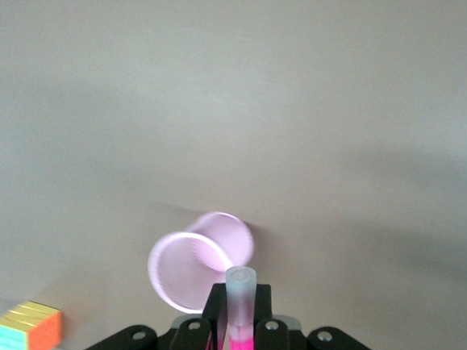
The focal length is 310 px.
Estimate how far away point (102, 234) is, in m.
0.45
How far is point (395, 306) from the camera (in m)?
0.39
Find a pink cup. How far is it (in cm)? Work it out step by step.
Location: (190, 260)
Endpoints: (160, 297), (235, 217)
Size in the image = √((235 − 160)² + (297 − 217)²) = 110 px
Real size ≈ 12.8 cm
Distance = focal length × real size ÷ size in the image = 310 × 12.8 ÷ 110 = 36.1 cm
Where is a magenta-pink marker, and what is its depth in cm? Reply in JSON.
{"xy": [240, 277], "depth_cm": 15.3}
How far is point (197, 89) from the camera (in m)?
0.38
